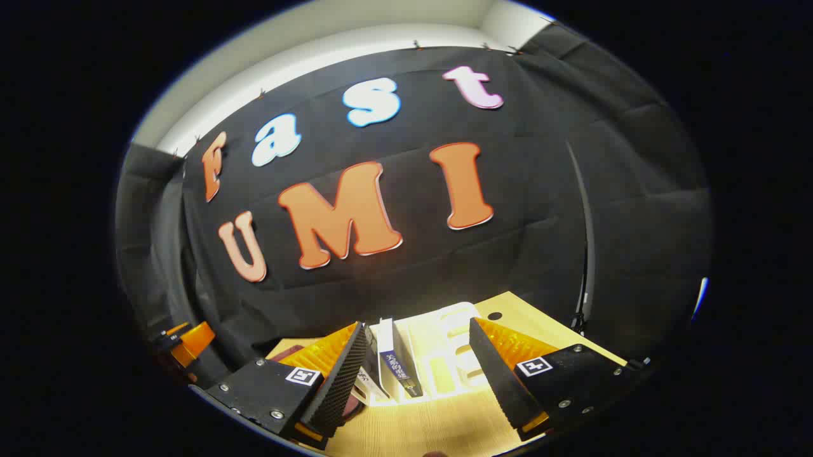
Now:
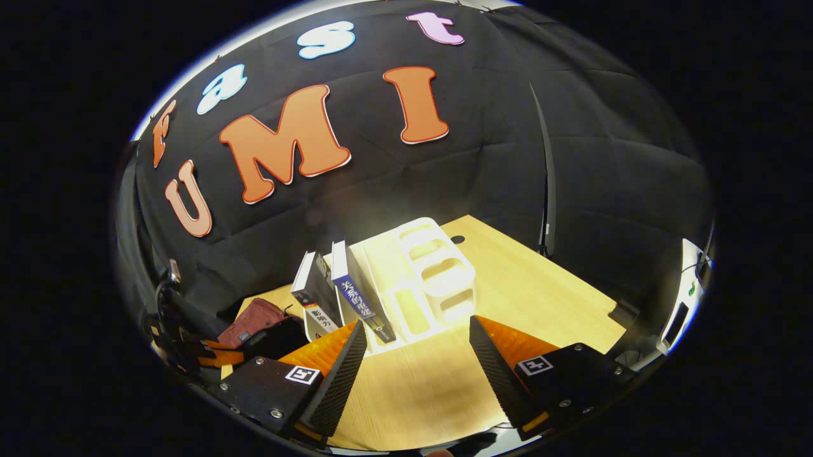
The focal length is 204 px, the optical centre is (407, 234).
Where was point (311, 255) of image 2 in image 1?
[360, 325]
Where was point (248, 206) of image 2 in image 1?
[304, 270]
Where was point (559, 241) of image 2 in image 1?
[594, 308]
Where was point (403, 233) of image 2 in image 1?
[443, 315]
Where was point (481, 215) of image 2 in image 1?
[521, 291]
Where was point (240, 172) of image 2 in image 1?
[298, 239]
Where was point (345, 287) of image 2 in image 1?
[389, 358]
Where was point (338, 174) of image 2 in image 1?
[389, 254]
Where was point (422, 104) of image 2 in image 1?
[467, 186]
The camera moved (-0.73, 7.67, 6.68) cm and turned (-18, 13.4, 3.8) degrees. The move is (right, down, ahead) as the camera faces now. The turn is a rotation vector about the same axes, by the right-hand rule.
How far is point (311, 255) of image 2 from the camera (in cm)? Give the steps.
Match in image 1: (360, 325)
Lens distortion: too large to triangulate
Depth ~ 41.6 cm
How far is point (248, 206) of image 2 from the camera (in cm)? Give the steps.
Match in image 1: (304, 270)
Lens distortion: too large to triangulate
Depth ~ 48.7 cm
